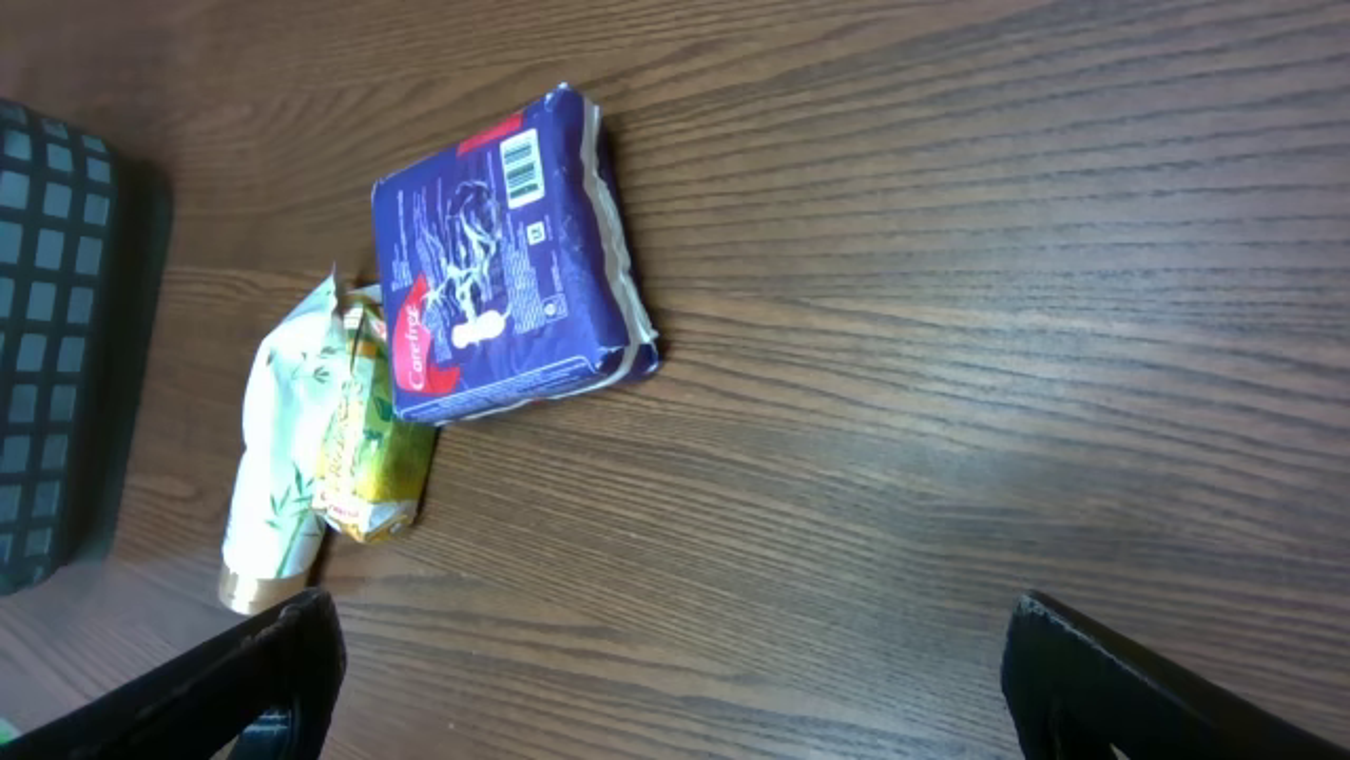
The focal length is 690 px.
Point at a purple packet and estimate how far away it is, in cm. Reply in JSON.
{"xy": [513, 307], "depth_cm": 29.5}
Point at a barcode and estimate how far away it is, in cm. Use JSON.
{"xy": [522, 169], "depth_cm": 29.6}
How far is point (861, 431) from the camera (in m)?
0.280
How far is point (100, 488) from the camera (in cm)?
54.4
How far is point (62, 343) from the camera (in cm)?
48.6
